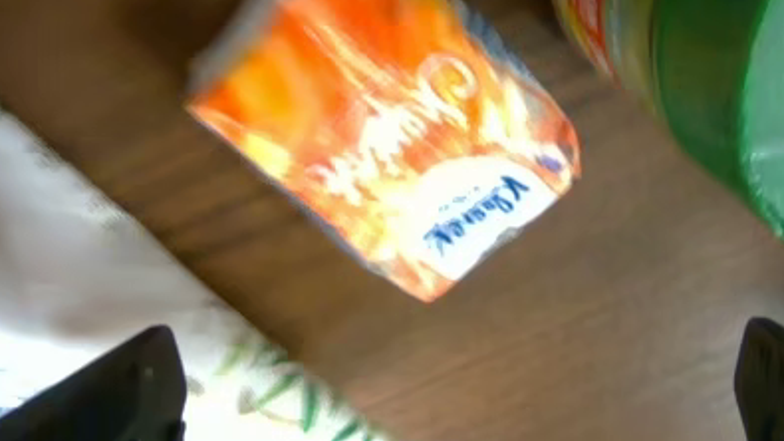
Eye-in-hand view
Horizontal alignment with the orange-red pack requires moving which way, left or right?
left
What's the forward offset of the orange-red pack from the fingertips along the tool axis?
2.0 in
